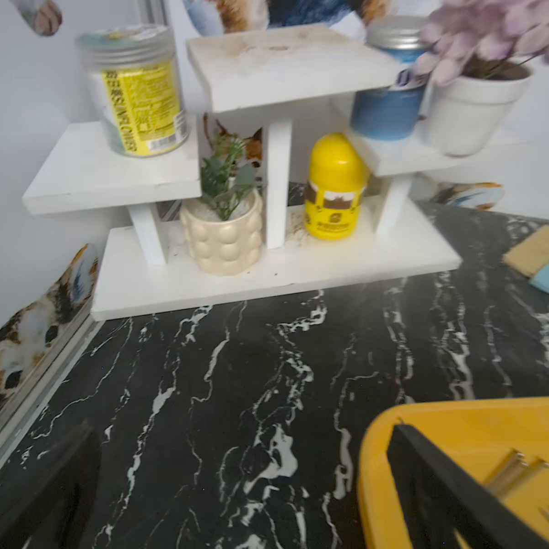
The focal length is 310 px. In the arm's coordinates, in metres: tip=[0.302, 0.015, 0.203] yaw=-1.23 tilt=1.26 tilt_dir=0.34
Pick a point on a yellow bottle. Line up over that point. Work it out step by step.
Yellow bottle: pixel (339, 172)
Where the gripper would land: (250, 533)
Error right in the picture ≈ 0.106 m
Error up in the picture ≈ 0.284 m
Picture right, in the arm's axes = (cos(yaw), sin(yaw)) = (cos(-1.23), sin(-1.23)) = (0.334, -0.942)
Picture up, in the arm's axes = (-sin(yaw), cos(yaw)) = (0.942, 0.334)
Move = error right × picture right + error up × picture up = 0.106 × (0.334, -0.942) + 0.284 × (0.942, 0.334) = (0.303, -0.005) m
Goal = tip + move = (0.302, 0.015) + (0.303, -0.005) = (0.605, 0.010) m
Length of the move = √(0.303² + (-0.005)²) = 0.303 m
Lined up before the move (within 0.02 m)? 0.303 ≥ 0.02, so no
